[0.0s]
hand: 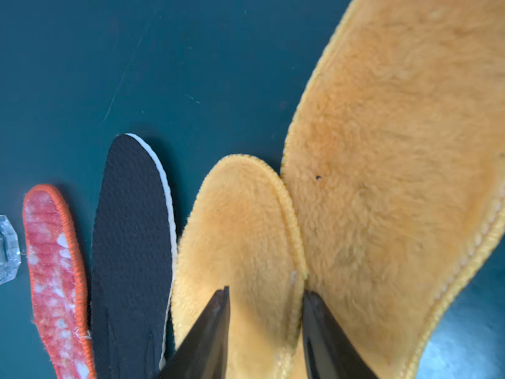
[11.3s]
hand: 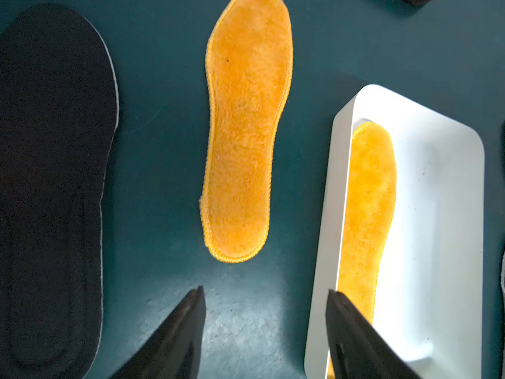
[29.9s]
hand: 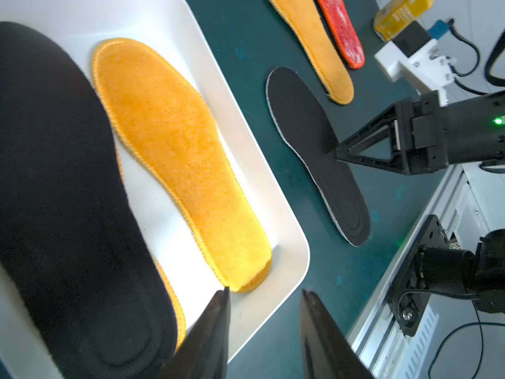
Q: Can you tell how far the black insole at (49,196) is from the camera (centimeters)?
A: Roughly 13.8 cm from the viewpoint.
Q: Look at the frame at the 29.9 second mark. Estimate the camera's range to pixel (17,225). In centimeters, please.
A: Close to 13.1 cm.
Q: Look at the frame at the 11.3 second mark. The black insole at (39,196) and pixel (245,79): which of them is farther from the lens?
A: Pixel (245,79) is the more distant one.
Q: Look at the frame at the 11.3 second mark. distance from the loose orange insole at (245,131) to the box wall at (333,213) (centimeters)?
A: About 10.2 cm.
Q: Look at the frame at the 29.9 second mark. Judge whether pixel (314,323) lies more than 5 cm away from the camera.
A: yes
